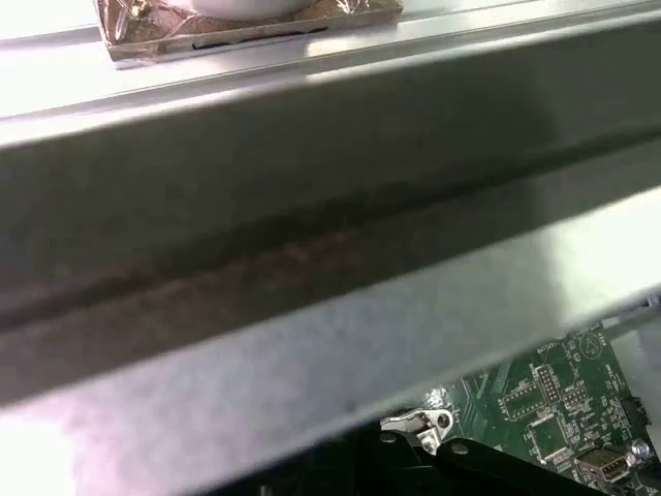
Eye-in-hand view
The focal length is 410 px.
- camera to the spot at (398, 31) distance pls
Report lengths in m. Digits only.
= 0.24
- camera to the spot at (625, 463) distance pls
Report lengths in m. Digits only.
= 0.17
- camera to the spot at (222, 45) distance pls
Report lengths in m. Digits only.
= 0.22
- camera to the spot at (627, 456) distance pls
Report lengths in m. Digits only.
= 0.18
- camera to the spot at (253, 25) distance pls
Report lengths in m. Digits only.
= 0.21
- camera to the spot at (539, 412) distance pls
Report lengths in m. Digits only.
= 0.19
